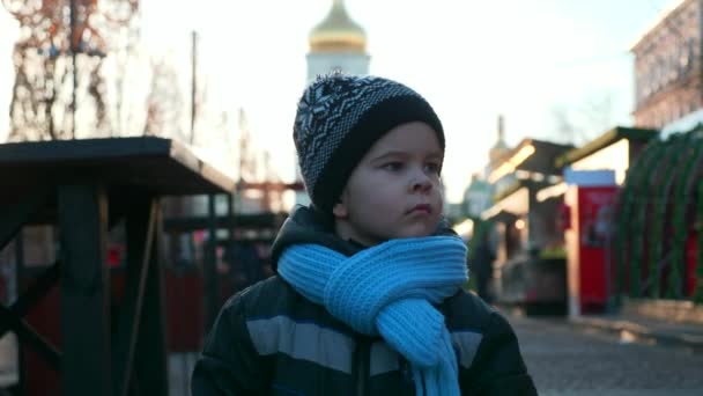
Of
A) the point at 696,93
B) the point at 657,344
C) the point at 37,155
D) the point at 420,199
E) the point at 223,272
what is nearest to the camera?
the point at 420,199

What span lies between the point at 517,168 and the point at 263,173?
851 inches

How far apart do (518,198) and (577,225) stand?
540 inches

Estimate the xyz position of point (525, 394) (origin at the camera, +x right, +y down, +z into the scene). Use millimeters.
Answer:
(365, 411, 2924)

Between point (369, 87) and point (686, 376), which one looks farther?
point (686, 376)

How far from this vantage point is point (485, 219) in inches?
2094

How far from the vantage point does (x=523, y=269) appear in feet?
104

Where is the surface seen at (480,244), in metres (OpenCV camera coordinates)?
(3.20, 1.16, 34.66)

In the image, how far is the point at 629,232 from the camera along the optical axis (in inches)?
924

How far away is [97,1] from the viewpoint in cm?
1073

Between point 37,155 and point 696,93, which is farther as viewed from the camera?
point 696,93

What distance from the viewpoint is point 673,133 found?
22.9m

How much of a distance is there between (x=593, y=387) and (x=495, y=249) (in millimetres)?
50655

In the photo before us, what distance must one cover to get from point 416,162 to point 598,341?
16.0 metres

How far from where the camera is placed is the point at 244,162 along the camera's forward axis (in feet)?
139

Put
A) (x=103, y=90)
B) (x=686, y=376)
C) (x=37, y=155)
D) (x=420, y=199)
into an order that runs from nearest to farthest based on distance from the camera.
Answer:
1. (x=420, y=199)
2. (x=37, y=155)
3. (x=686, y=376)
4. (x=103, y=90)

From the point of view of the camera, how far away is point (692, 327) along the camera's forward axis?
766 inches

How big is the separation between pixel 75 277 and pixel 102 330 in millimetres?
186

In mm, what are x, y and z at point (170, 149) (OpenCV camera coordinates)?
(-540, -143, 4164)

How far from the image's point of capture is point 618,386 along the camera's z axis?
10828mm

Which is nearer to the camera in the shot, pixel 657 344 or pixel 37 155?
pixel 37 155

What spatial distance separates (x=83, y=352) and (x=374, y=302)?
1.60 metres

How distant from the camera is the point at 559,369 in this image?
12.8 meters
